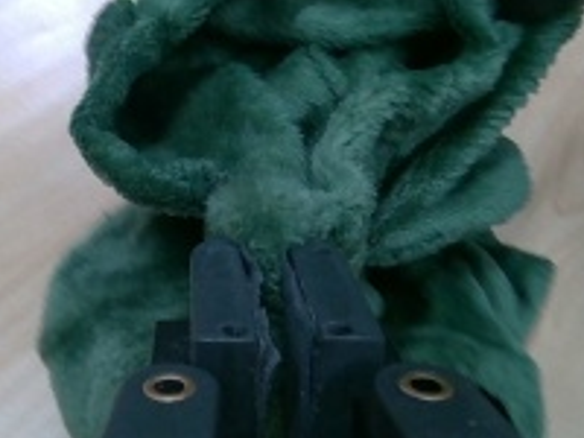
Q1. Which is the far one, the surface at <173, 369> or the surface at <582, 261>?
A1. It's the surface at <582, 261>.

Q2. Looking at this photo, is the surface at <296, 389> or the surface at <538, 16> farther from where the picture was taken?
A2. the surface at <538, 16>

Q3. Depth of the surface at <474, 106> from the viewer?
A3. The depth is 167 millimetres.

Q4. I need to know which of the surface at <252, 392> and the surface at <436, 200> is farther from the camera.
A4. the surface at <436, 200>

Q5. Now find how far the surface at <436, 200> is from the surface at <474, 106>.
A5. Roughly 25 millimetres.

Q6. The surface at <296, 389> is how far from the surface at <582, 261>?
A6. About 198 millimetres, straight-line.

